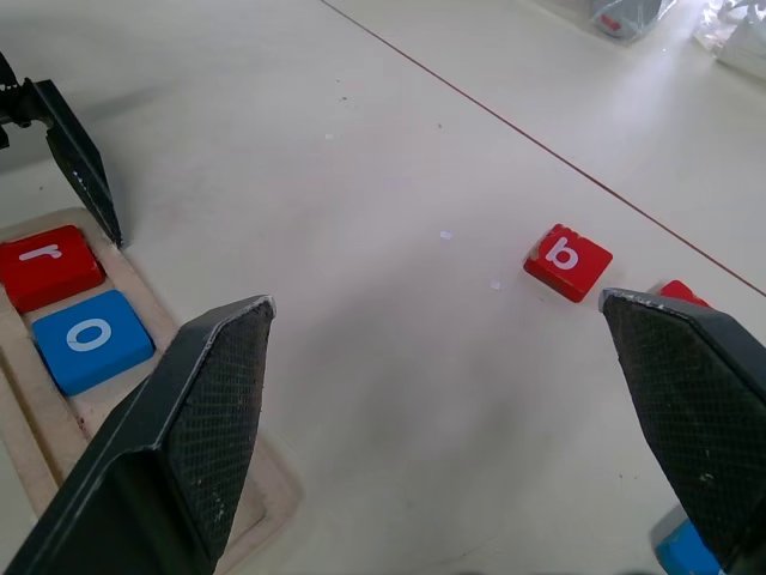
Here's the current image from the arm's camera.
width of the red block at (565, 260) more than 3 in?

no

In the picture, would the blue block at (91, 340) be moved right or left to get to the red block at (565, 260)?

right

